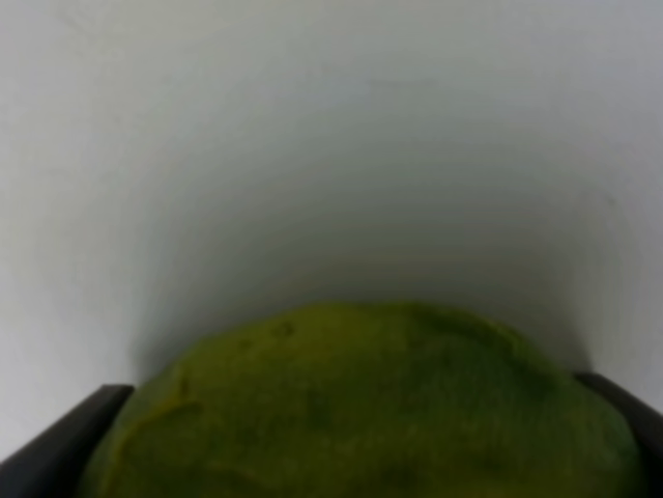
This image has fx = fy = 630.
If you stretched a string from the spot at <420, 56> straight to the spot at <104, 120>, how long would it be? [inches]
2.2 inches.
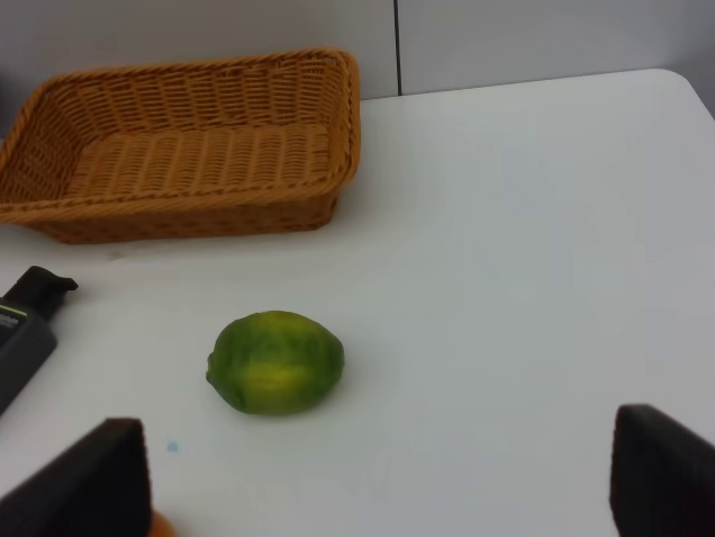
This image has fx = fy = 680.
If you stretched a string from the spot at <206, 191> straight to the spot at <499, 520>, how long would it be? [inches]
11.7 inches.
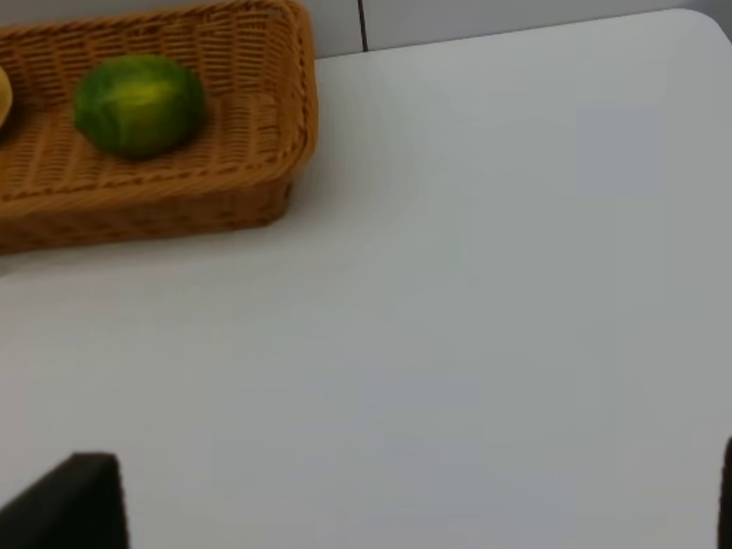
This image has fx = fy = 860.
If you stretched a string from the spot at <219, 152> straight to the spot at <493, 157>, how long would it be? [inches]
7.3 inches.
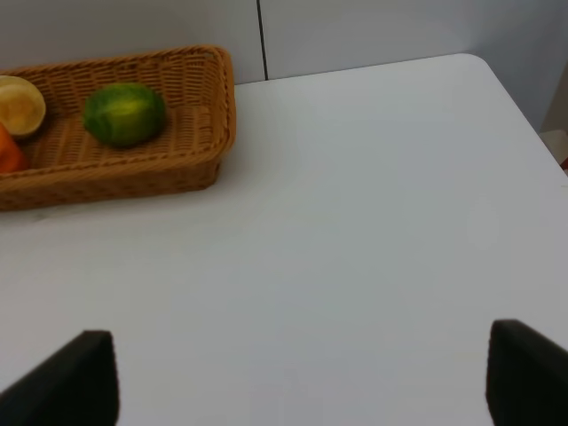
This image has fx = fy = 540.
If you stretched a string from the spot at <68, 234> straight to the spot at <217, 246>, how long would it be? [inches]
5.6 inches.
